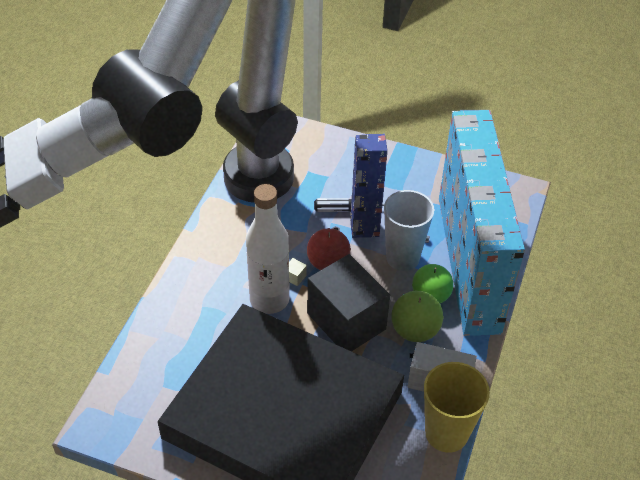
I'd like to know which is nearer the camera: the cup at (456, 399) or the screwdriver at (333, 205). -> That would be the cup.
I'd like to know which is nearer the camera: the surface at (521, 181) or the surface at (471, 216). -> That would be the surface at (471, 216).
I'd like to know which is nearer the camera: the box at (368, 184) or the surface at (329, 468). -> That would be the surface at (329, 468).
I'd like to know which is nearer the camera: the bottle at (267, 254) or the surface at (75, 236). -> That would be the bottle at (267, 254).
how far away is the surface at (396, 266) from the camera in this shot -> The surface at (396, 266) sits about 151 cm away.
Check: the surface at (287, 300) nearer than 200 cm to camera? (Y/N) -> Y.
